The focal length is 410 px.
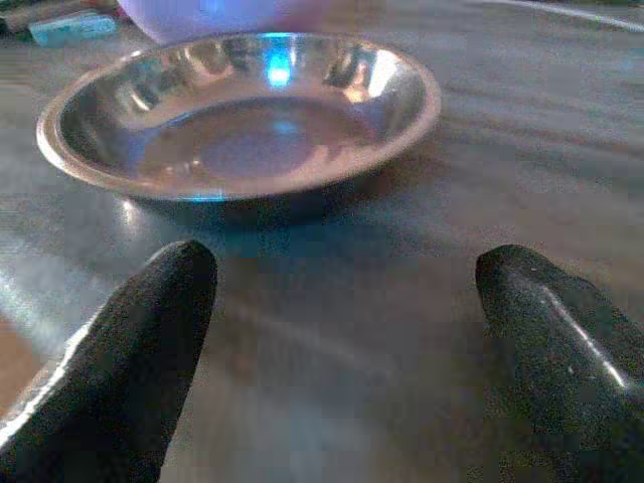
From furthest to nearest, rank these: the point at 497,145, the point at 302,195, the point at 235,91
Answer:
the point at 235,91 > the point at 497,145 > the point at 302,195

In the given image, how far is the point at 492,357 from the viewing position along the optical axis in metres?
0.086

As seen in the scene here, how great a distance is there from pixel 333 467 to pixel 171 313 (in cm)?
4.1

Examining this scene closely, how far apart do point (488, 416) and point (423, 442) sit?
14 millimetres

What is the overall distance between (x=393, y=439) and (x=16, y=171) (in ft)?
0.570

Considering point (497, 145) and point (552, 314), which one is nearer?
point (552, 314)

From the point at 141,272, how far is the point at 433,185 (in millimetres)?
98

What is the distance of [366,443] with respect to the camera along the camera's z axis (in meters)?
0.078

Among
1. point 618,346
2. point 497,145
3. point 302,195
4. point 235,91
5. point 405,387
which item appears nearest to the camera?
point 618,346

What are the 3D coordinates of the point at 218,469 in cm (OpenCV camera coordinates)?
(-1.8, 4.3, 7.4)

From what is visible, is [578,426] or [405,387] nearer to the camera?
[578,426]

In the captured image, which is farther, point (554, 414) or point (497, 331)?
point (497, 331)

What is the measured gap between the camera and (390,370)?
8.9 cm

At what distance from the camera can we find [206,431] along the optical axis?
0.080 meters

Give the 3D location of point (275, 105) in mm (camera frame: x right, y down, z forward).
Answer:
(-21, -61, 193)

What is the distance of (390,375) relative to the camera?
8.8 centimetres

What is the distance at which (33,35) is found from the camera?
11.73 inches

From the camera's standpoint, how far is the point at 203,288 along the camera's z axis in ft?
0.302

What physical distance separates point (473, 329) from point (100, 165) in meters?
0.130

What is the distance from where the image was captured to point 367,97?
177 millimetres

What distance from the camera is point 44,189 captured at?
0.153 meters

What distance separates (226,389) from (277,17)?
0.638 ft

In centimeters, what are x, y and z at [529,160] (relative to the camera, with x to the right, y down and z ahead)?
(7.7, -2.7, 14.8)
